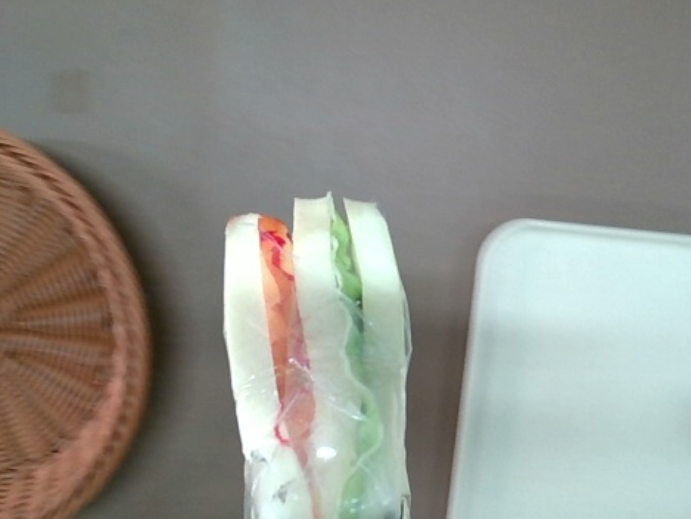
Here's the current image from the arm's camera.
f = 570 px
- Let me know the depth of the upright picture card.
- Not visible.
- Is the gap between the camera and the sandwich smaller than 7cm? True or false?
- False.
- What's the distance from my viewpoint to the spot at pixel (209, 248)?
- 41.3cm.
